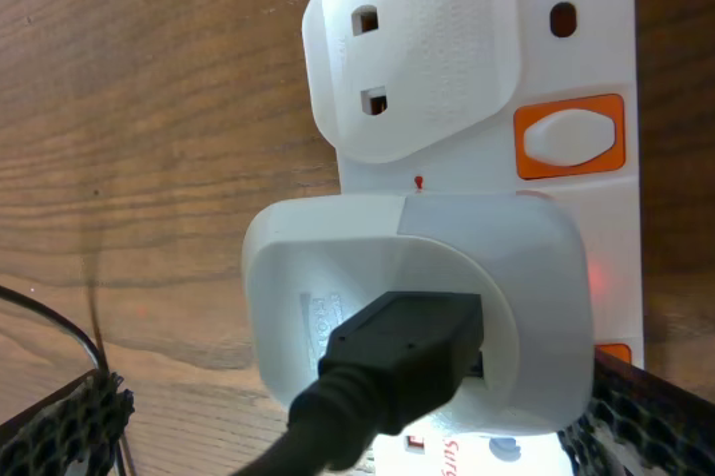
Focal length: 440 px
1. how do i move the hand so it points straight at the orange switch at <604, 106>, left/right and up/down
Give it in cm. Spell it out.
Right by six centimetres, up by six centimetres.
2. What depth would a depth sensor at the camera report for the orange switch at <604, 106>, in cm? Spell it out.
Nine centimetres.
